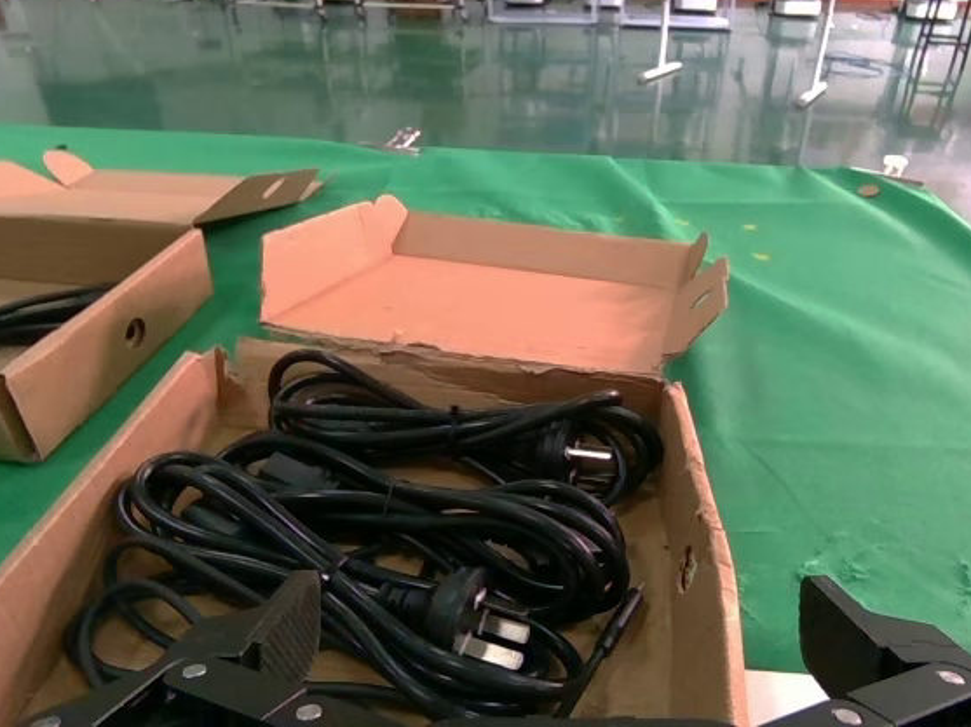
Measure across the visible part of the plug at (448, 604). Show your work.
Real size ≈ 5.5 cm
Edges: (385, 585), (529, 629)
Size in the image = √((529 − 385)² + (629 − 585)²) = 151 px
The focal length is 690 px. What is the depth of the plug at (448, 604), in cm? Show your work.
Depth = focal length × real size ÷ size in the image = 690 × 5.5 ÷ 151 = 25.1 cm
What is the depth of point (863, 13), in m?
4.69
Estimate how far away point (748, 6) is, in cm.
486.0
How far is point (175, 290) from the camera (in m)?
0.44
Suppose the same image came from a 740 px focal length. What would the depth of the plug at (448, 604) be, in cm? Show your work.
Depth = focal length × real size ÷ size in the image = 740 × 5.5 ÷ 151 = 27.0 cm
